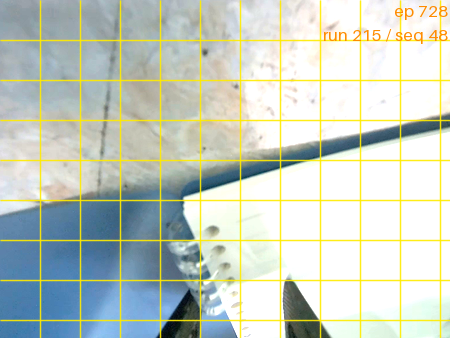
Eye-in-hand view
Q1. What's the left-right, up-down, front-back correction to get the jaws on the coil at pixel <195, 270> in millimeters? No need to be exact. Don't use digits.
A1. left seventeen millimetres, up twenty-five millimetres, back twelve millimetres

